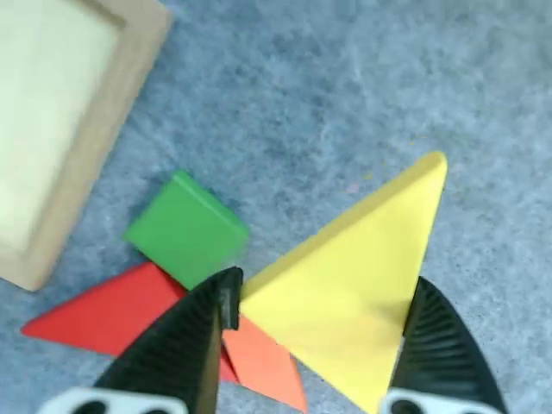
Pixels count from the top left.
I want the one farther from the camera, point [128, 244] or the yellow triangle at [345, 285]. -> point [128, 244]
